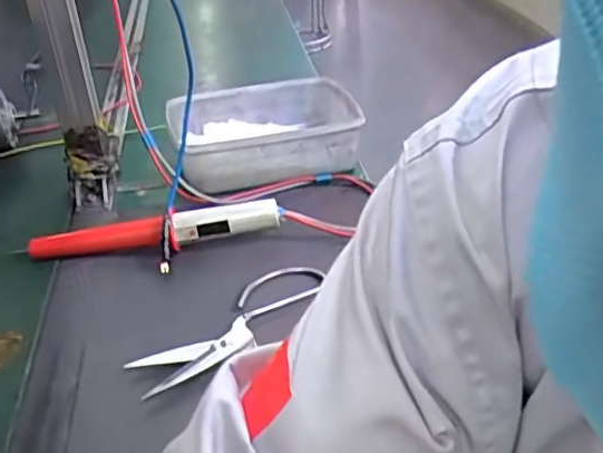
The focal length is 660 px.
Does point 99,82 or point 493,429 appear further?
point 99,82

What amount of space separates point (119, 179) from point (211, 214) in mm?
200

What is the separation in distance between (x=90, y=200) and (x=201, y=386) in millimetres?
316

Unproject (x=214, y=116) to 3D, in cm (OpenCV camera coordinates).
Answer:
(-11.2, -14.1, 84.2)

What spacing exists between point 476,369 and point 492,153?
2.74 inches

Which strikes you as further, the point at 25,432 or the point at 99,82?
the point at 99,82

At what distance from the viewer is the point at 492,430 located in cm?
22.5

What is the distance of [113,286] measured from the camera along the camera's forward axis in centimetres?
61.2

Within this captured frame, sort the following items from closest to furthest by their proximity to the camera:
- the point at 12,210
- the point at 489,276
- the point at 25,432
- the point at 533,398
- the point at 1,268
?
1. the point at 489,276
2. the point at 533,398
3. the point at 25,432
4. the point at 1,268
5. the point at 12,210

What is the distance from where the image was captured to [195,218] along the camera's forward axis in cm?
64.3

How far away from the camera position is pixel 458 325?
21.0cm

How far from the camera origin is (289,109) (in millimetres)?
860

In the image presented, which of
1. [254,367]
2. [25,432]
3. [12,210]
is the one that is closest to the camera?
[254,367]

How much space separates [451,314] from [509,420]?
4.5 centimetres

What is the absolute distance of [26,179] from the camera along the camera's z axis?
0.828 m

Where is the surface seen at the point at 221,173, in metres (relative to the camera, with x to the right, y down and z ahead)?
(-0.092, -0.060, 0.748)

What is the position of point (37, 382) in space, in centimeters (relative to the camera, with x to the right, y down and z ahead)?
(-21.0, 12.4, 51.4)

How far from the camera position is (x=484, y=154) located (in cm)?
20.9

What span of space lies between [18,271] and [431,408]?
0.523m

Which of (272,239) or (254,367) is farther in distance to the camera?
(272,239)

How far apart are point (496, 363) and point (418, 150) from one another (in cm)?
7.2

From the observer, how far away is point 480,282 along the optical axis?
20.3 centimetres

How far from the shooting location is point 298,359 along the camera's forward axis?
235 mm
